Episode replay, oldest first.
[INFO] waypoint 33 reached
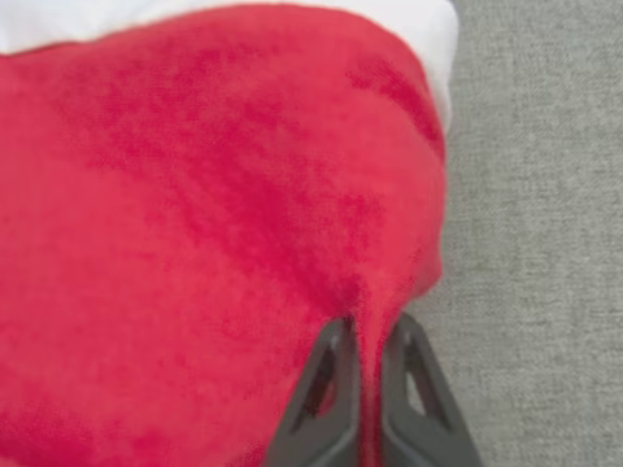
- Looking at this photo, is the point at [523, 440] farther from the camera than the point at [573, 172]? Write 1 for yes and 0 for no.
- 0
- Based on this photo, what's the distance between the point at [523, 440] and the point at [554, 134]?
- 3.0 inches
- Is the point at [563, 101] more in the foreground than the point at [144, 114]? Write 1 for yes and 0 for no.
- 0
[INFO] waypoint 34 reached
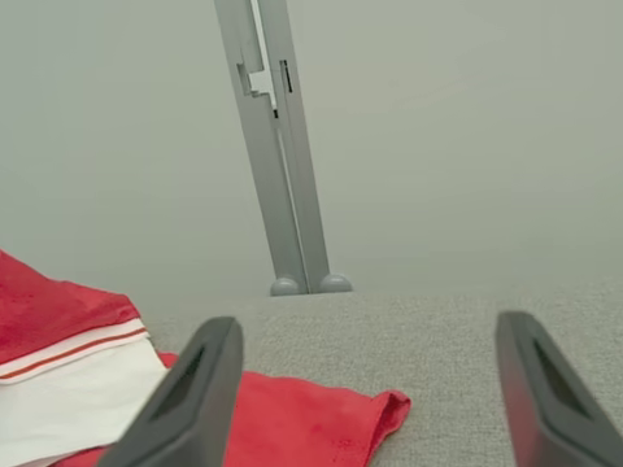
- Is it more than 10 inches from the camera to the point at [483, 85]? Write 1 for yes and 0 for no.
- 1
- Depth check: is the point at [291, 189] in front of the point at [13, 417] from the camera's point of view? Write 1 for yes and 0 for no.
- 0
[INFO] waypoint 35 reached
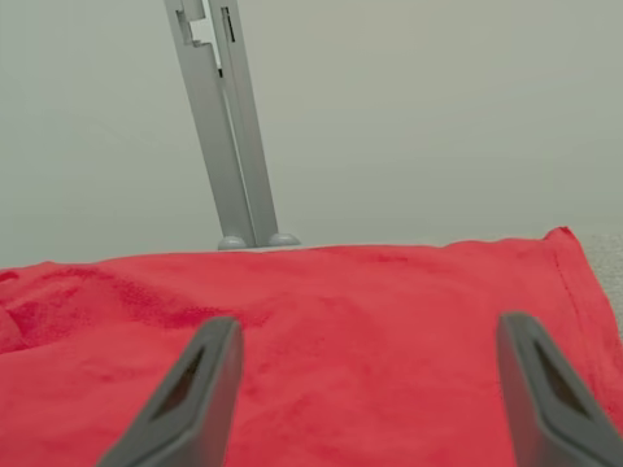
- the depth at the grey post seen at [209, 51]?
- 28.3 inches
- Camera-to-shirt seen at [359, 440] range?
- 10.2 inches
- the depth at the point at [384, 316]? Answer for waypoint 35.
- 13.0 inches
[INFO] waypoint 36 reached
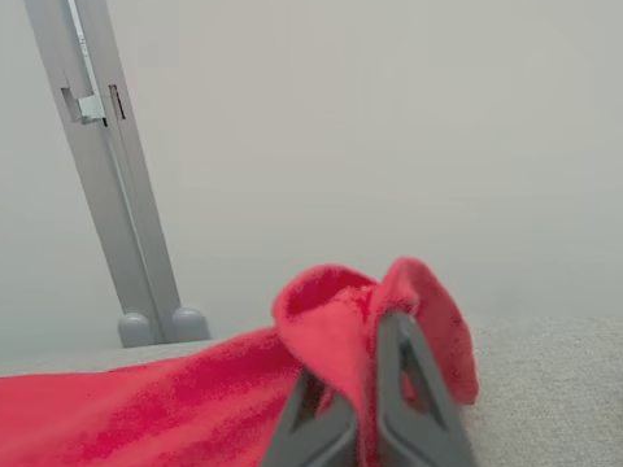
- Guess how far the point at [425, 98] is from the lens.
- 26.0 inches
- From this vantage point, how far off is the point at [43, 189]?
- 28.4 inches
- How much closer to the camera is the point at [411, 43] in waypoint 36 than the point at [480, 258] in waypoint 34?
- 4.5 inches
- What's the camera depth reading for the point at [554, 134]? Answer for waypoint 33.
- 6.1 inches
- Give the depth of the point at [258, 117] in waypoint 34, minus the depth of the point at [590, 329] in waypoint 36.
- 13.5 inches
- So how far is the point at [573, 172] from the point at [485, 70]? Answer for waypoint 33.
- 1.5 inches
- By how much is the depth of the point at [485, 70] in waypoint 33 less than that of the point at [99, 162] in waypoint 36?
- 21.1 inches
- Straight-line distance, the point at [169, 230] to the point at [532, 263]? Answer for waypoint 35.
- 21.4 inches
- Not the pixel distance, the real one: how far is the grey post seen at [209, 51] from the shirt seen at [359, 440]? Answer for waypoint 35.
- 21.8 inches
